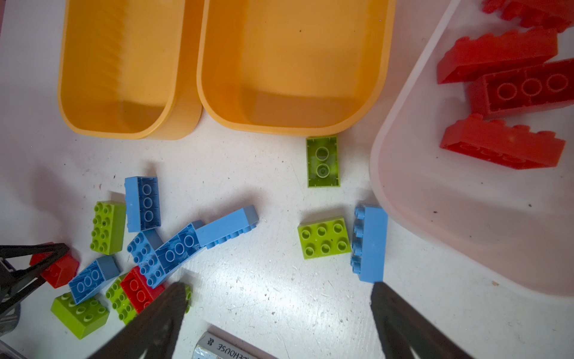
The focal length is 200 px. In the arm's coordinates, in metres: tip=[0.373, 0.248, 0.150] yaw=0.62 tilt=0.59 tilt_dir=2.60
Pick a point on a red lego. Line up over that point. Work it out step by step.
Red lego: pixel (491, 54)
Where the gripper would land: (303, 239)
Error right in the image ≈ 0.154 m
Error up in the image ≈ 0.147 m
Image right, in the arm's axes = (cos(yaw), sin(yaw)) = (cos(0.62), sin(0.62)) = (0.814, 0.581)
Image up, in the arm's axes = (-sin(yaw), cos(yaw)) = (-0.581, 0.814)
Move = error right × image right + error up × image up = 0.154 × (0.814, 0.581) + 0.147 × (-0.581, 0.814) = (0.040, 0.209) m
Goal = tip + move = (0.373, 0.248) + (0.040, 0.209) = (0.413, 0.457) m
Distance to move = √(0.040² + 0.209²) = 0.213 m
Lined up before the move (within 0.02 m)? 0.213 ≥ 0.02, so no
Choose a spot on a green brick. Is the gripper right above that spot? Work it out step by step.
Green brick: pixel (84, 317)
Where the gripper would land: (303, 239)
Error right in the image ≈ -0.290 m
Error up in the image ≈ -0.111 m
Image right, in the arm's axes = (cos(yaw), sin(yaw)) = (cos(0.62), sin(0.62)) = (0.814, 0.581)
Image up, in the arm's axes = (-sin(yaw), cos(yaw)) = (-0.581, 0.814)
Move = error right × image right + error up × image up = -0.290 × (0.814, 0.581) + (-0.111) × (-0.581, 0.814) = (-0.172, -0.259) m
Goal = tip + move = (0.373, 0.248) + (-0.172, -0.259) = (0.201, -0.011) m
Distance to move = √((-0.172)² + (-0.259)²) = 0.311 m
Lined up (within 0.02 m)? 0.311 ≥ 0.02, so no
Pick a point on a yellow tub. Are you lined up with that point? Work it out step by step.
Yellow tub: pixel (294, 60)
Where the gripper would land: (303, 239)
Error right in the image ≈ -0.009 m
Error up in the image ≈ 0.185 m
Image right, in the arm's axes = (cos(yaw), sin(yaw)) = (cos(0.62), sin(0.62)) = (0.814, 0.581)
Image up, in the arm's axes = (-sin(yaw), cos(yaw)) = (-0.581, 0.814)
Move = error right × image right + error up × image up = -0.009 × (0.814, 0.581) + 0.185 × (-0.581, 0.814) = (-0.115, 0.145) m
Goal = tip + move = (0.373, 0.248) + (-0.115, 0.145) = (0.258, 0.393) m
Distance to move = √((-0.115)² + 0.145²) = 0.185 m
Lined up (within 0.02 m)? 0.185 ≥ 0.02, so no
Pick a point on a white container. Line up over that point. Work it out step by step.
White container: pixel (497, 212)
Where the gripper would land: (303, 239)
Error right in the image ≈ 0.174 m
Error up in the image ≈ 0.027 m
Image right, in the arm's axes = (cos(yaw), sin(yaw)) = (cos(0.62), sin(0.62)) = (0.814, 0.581)
Image up, in the arm's axes = (-sin(yaw), cos(yaw)) = (-0.581, 0.814)
Move = error right × image right + error up × image up = 0.174 × (0.814, 0.581) + 0.027 × (-0.581, 0.814) = (0.126, 0.123) m
Goal = tip + move = (0.373, 0.248) + (0.126, 0.123) = (0.499, 0.371) m
Distance to move = √(0.126² + 0.123²) = 0.176 m
Lined up before the move (within 0.02 m)? 0.176 ≥ 0.02, so no
